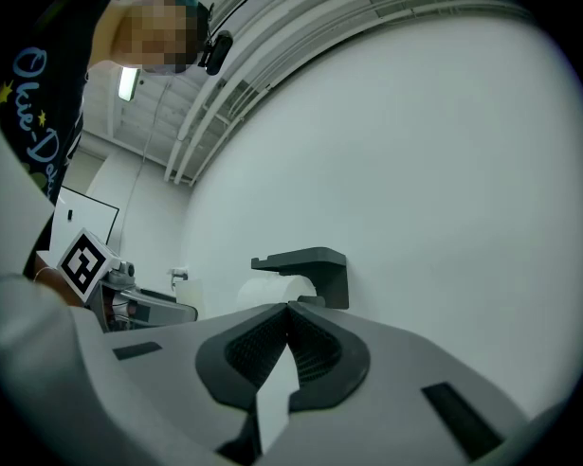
Operator: farther from camera: pixel [240, 207] or pixel [300, 295]? Use a full sentence.
Robot: Comparing how far pixel [240, 207] and pixel [300, 295] are from the camera, the farther is pixel [240, 207].
Operator: Find the roll. Give the pixel, then the depth in centimeters.
Robot: [265, 293], 19.5 centimeters
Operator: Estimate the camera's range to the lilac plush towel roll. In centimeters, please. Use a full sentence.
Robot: No lilac plush towel roll in view, so I can't say.
